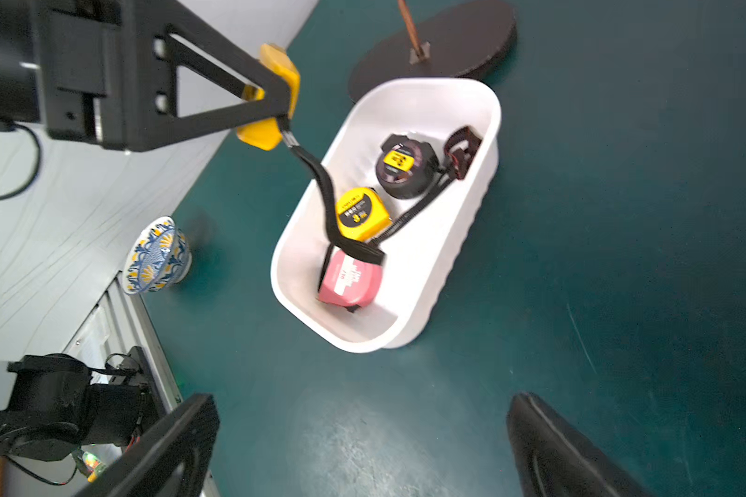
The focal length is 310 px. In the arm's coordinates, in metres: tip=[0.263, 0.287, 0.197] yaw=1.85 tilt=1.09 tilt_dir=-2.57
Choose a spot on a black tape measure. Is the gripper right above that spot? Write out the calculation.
Black tape measure: at (403, 165)
Where the gripper would land: (472, 435)
Offset right in the picture ≈ -0.017 m
Offset up in the picture ≈ 0.215 m
Picture right, in the arm's axes = (cos(yaw), sin(yaw)) = (cos(1.85), sin(1.85)) = (-0.276, 0.961)
Picture up, in the arm's axes = (-sin(yaw), cos(yaw)) = (-0.961, -0.276)
Move = offset right × picture right + offset up × picture up = -0.017 × (-0.276, 0.961) + 0.215 × (-0.961, -0.276) = (-0.202, -0.076) m
New position = tip + move = (0.263, 0.287) + (-0.202, -0.076) = (0.061, 0.211) m
Distance to move = √((-0.202)² + (-0.076)²) = 0.216 m
Lined up (within 0.02 m)? 0.216 ≥ 0.02, so no
